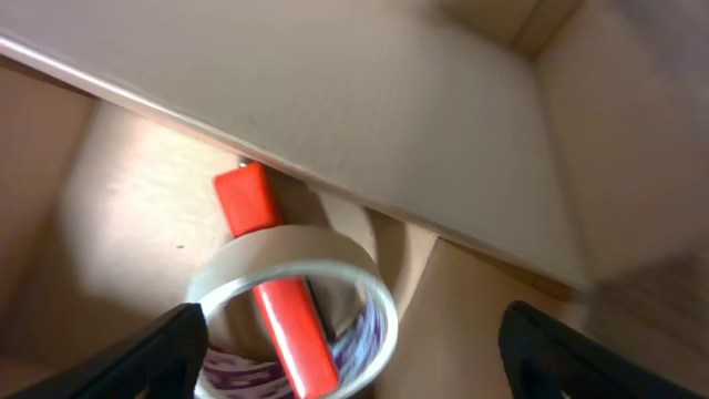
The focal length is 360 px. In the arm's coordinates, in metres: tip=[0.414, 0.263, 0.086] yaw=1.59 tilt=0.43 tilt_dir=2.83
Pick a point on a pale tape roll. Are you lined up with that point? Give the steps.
Pale tape roll: pixel (284, 251)
Going straight down, the gripper lands at: (334, 287)
Error right in the image ≈ -0.019 m
Error up in the image ≈ 0.013 m
Image right, in the arm's axes = (cos(yaw), sin(yaw)) = (cos(1.59), sin(1.59)) = (-0.019, 1.000)
Image up, in the arm's axes = (-sin(yaw), cos(yaw)) = (-1.000, -0.019)
Move = error right × image right + error up × image up = -0.019 × (-0.019, 1.000) + 0.013 × (-1.000, -0.019) = (-0.013, -0.019) m
New position = tip + move = (0.414, 0.263) + (-0.013, -0.019) = (0.401, 0.244) m
Distance to move = √((-0.013)² + (-0.019)²) = 0.023 m
Lined up (within 0.02 m)? 0.023 ≥ 0.02, so no
